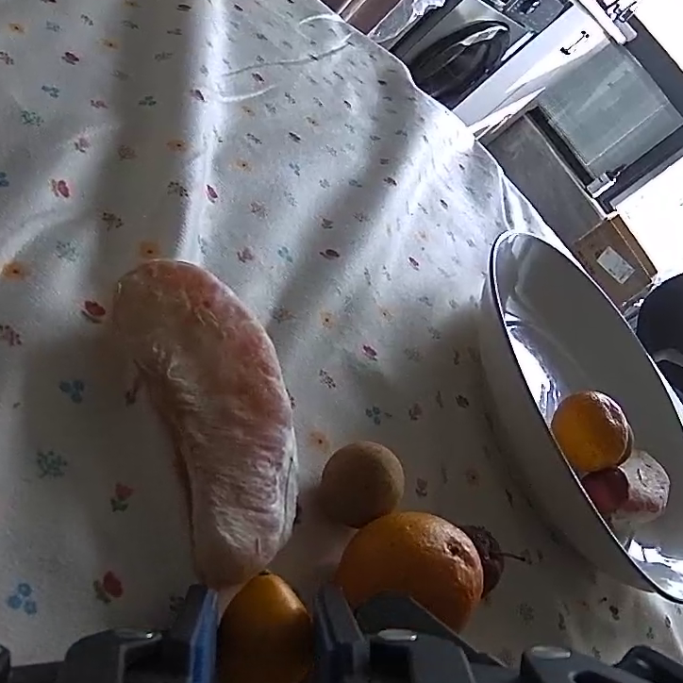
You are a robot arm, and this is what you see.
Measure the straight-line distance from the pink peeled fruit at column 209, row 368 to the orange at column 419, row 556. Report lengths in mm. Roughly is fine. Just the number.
75
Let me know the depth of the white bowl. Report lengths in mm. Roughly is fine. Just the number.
374
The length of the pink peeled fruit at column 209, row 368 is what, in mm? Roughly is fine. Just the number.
86
